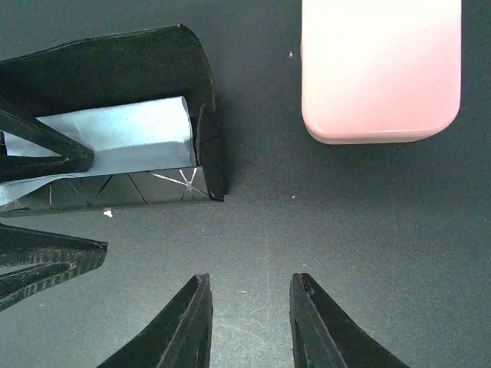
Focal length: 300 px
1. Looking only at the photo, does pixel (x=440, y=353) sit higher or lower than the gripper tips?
Pixel (x=440, y=353) is lower in the photo.
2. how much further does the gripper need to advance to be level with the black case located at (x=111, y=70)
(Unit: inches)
Close to 4 inches.
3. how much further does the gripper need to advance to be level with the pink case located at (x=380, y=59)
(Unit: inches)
Close to 3 inches.
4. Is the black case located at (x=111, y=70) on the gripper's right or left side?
Easy: left.
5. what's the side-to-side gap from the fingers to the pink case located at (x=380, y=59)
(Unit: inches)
It's 2 inches to the right.
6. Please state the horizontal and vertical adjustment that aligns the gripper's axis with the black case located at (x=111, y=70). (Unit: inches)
It's 3 inches to the left and 2 inches up in the gripper's frame.
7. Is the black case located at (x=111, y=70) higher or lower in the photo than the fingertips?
In the photo, the black case located at (x=111, y=70) appears higher than the fingertips.
